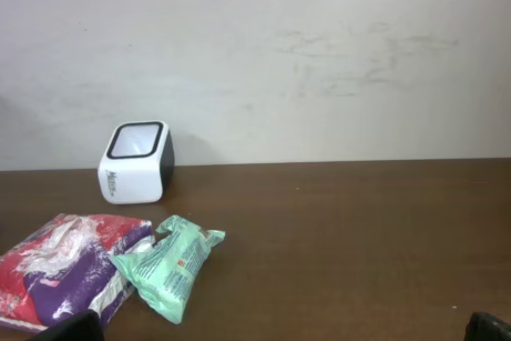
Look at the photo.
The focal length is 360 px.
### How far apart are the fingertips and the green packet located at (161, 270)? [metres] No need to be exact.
0.26

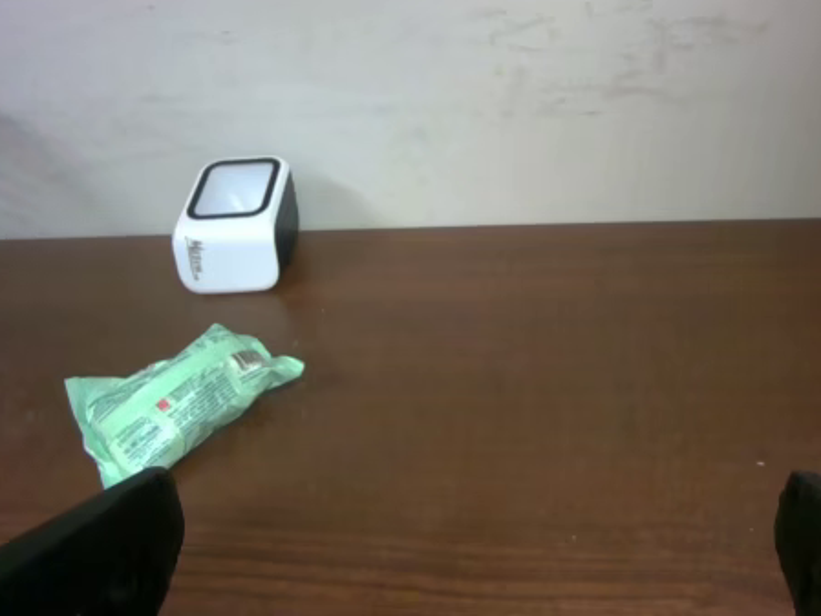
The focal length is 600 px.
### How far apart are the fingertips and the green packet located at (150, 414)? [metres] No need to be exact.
0.27

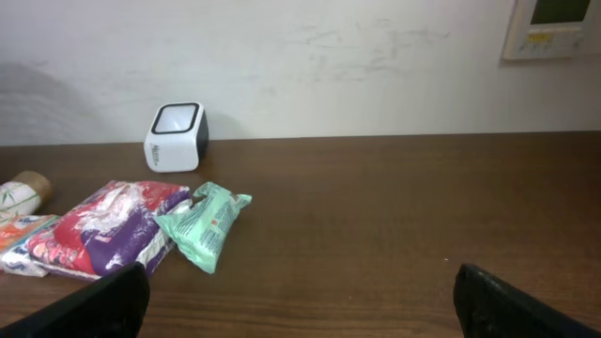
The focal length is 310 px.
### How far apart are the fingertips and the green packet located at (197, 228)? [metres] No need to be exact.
0.26

